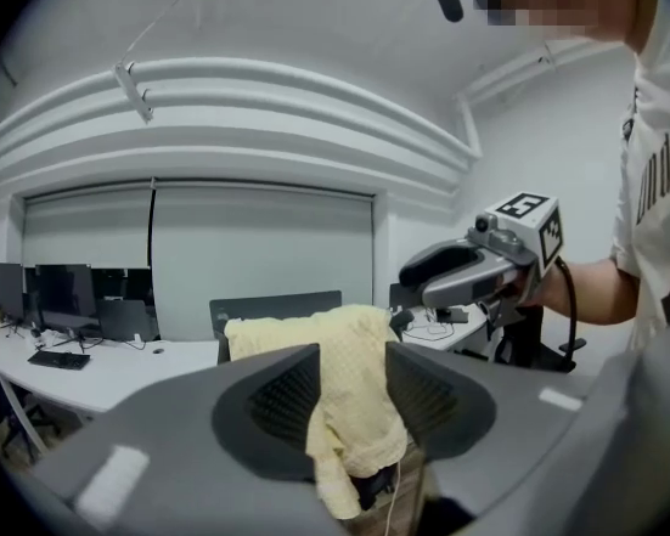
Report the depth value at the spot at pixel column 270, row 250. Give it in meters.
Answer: 1.271 metres.
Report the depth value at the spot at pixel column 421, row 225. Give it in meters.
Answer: 1.560 metres.
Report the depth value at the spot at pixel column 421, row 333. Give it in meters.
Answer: 1.035 metres.
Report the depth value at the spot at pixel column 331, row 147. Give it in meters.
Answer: 1.105 metres.
